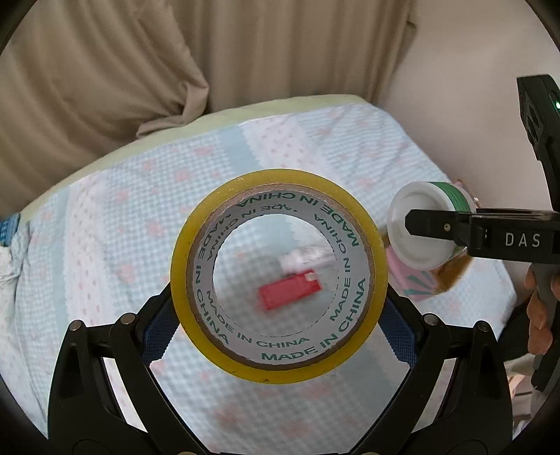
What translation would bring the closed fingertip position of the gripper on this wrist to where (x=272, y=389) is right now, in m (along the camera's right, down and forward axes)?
(-0.012, 0.265, 0.155)

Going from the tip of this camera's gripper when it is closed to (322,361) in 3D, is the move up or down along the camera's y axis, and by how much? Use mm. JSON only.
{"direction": "down", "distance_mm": 28}

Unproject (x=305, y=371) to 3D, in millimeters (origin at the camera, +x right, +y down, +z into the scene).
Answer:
(11, 67, 75)

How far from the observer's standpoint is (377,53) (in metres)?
0.629

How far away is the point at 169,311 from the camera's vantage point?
83 millimetres

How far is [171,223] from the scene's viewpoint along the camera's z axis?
1.434 ft

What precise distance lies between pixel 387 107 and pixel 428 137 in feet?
0.833

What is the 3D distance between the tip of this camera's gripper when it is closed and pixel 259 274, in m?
0.283

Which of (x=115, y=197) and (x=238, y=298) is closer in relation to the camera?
(x=238, y=298)

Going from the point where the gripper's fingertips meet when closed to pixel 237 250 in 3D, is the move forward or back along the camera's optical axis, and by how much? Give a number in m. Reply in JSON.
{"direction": "forward", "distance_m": 0.292}

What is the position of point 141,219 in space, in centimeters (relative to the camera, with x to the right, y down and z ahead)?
(-32.6, 0.5, 43.2)

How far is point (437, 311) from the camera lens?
362 mm

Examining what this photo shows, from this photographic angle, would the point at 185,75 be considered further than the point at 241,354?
Yes

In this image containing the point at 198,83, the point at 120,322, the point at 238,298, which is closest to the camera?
the point at 120,322

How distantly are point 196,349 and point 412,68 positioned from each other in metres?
1.132

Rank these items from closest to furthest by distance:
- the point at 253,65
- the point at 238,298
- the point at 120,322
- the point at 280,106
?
the point at 120,322 < the point at 238,298 < the point at 253,65 < the point at 280,106

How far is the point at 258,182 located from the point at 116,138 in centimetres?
77.9

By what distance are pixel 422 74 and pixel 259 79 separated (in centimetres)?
65.1

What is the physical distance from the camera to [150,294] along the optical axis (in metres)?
0.350

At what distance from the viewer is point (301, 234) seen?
1.490 feet

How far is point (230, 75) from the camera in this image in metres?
0.576

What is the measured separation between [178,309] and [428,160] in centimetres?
84.7

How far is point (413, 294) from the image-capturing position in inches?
13.84

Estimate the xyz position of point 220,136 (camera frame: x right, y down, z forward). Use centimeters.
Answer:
(-17.7, -24.2, 59.2)

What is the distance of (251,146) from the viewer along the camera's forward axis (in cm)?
58.1

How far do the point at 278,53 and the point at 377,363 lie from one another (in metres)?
0.900

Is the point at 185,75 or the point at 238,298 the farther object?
the point at 185,75
